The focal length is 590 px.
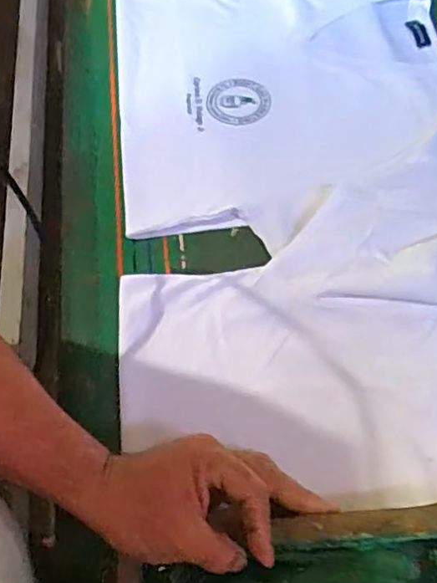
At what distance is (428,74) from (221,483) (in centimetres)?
54.4

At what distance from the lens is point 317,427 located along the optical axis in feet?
1.62

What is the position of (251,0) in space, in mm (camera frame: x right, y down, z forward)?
(41, -373, 785)

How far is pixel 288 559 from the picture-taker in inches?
16.88

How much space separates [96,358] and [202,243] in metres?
0.16

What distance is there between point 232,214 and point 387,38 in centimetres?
32.8

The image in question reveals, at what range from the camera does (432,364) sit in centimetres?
50.3

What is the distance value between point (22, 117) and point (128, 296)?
304mm

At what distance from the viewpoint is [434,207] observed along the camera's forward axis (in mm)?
588

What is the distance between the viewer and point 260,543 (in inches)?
15.04

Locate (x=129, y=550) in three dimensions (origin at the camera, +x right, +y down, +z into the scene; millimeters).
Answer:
(-60, 174, 378)

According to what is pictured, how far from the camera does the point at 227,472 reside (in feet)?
1.30

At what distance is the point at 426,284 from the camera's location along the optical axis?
21.17 inches

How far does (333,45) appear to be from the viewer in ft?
2.42

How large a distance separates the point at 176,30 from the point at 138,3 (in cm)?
6.4

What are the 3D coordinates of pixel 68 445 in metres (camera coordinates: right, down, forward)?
(-0.105, 0.108, 0.397)

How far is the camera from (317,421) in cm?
49.6
